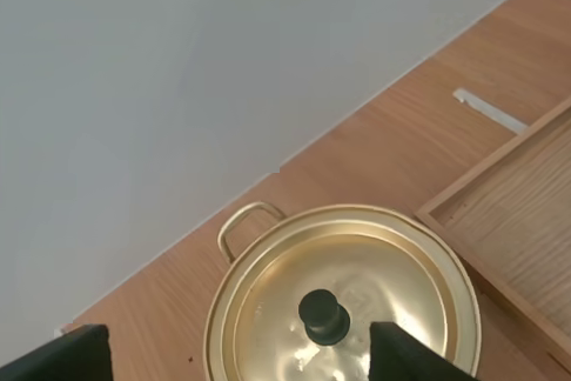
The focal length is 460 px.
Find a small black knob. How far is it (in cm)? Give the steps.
Pixel: (323, 313)
Edge pixels: (305, 295), (340, 340)
Span in the image = √((340 − 305)² + (340 − 295)²) = 57 px
Actual span ≈ 3.4 cm
Distance from the camera = focal length × actual span ÷ span in the image = 460 × 3.4 ÷ 57 = 27.4 cm
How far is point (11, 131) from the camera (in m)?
0.304
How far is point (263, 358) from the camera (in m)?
0.283
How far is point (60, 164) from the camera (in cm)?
33.8
